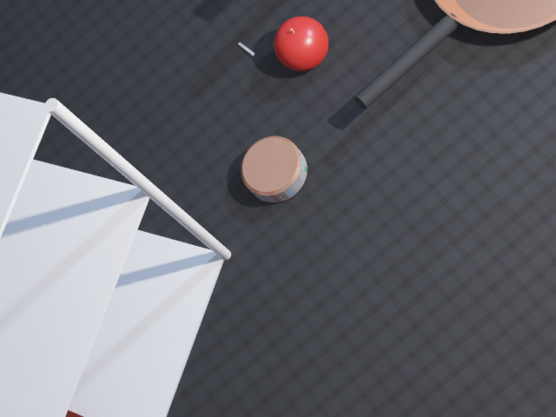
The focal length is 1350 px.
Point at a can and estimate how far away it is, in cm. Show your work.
Location: (274, 168)
Edges: (251, 145), (296, 191)
Size in the image = sqrt((296 - 251)**2 + (191 - 145)**2) = 64 px
Physical size ~ 8.8 cm
Distance = focal length * physical size / size in the image = 1350 * 8.8 / 64 = 185.6 cm
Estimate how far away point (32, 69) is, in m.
2.00
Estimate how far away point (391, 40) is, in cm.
182.8
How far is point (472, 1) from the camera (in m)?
1.80
